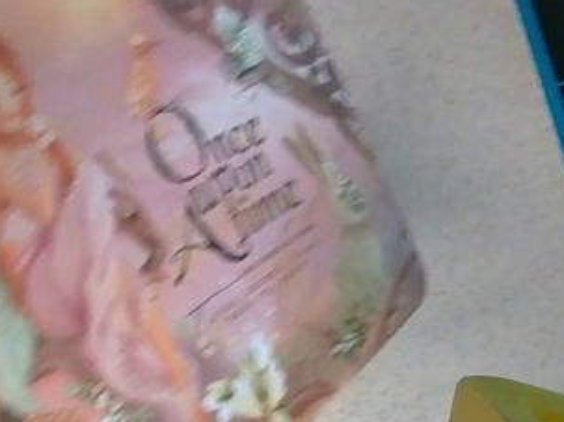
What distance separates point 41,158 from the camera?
0.205 metres

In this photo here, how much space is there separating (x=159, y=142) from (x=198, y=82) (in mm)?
33

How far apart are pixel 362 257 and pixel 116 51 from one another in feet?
0.442

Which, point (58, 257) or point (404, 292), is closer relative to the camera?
point (58, 257)

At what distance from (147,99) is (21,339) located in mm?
92

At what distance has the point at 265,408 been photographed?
0.820 ft

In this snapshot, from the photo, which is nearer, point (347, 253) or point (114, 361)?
point (114, 361)

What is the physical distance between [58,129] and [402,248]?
175 mm

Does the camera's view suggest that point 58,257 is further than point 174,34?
No

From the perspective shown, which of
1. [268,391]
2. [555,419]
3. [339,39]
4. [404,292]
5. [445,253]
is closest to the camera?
[555,419]

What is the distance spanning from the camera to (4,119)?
0.198 m

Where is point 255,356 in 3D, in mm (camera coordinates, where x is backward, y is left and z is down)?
(-252, 9, 49)

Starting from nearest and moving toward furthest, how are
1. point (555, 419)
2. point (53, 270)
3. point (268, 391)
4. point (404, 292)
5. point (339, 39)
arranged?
1. point (555, 419)
2. point (53, 270)
3. point (268, 391)
4. point (404, 292)
5. point (339, 39)

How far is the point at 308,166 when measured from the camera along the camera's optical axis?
29.6 cm

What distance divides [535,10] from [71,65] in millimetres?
696

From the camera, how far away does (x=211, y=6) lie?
0.902 feet

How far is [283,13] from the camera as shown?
1.013 feet

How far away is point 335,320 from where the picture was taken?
0.938 feet

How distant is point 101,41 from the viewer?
0.757 feet

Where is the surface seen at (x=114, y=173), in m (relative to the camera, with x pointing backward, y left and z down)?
(-0.224, 0.053, -0.012)

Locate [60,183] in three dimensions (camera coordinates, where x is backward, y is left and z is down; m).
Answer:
(-0.208, 0.065, -0.008)

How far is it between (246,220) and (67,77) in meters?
0.083

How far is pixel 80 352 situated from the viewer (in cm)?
20.3
